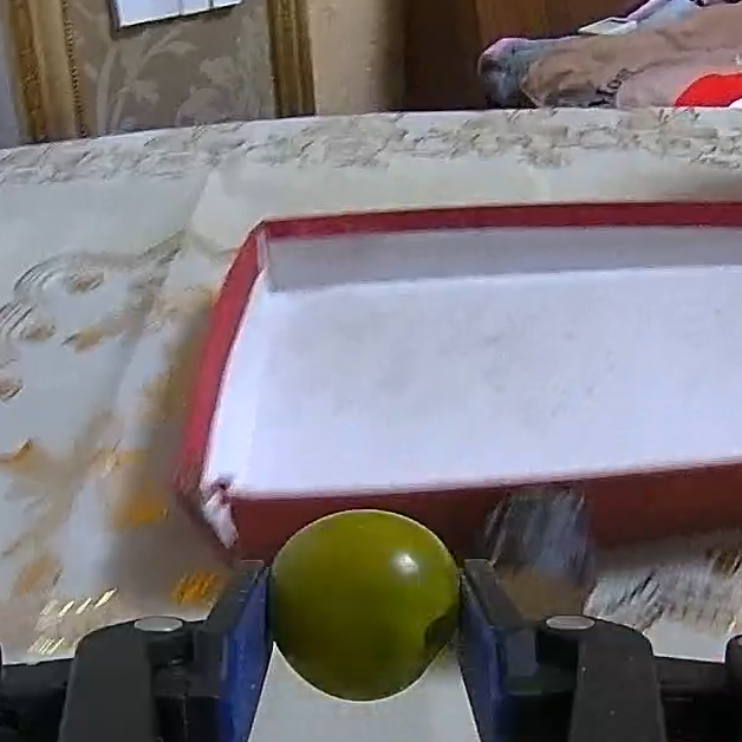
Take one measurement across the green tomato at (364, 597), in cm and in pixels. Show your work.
Real size ~ 3.2 cm
Opposite edges: (364, 509), (364, 702)
Apparent size = 702 - 509 = 193 px
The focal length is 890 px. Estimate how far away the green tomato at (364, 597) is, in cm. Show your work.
Distance from the camera = focal length * real size / apparent size = 890 * 3.2 / 193 = 14.8 cm
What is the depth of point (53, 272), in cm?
45.7
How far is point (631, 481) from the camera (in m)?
0.240
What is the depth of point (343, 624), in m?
0.136
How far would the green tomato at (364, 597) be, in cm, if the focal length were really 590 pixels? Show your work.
Distance from the camera = focal length * real size / apparent size = 590 * 3.2 / 193 = 9.8 cm
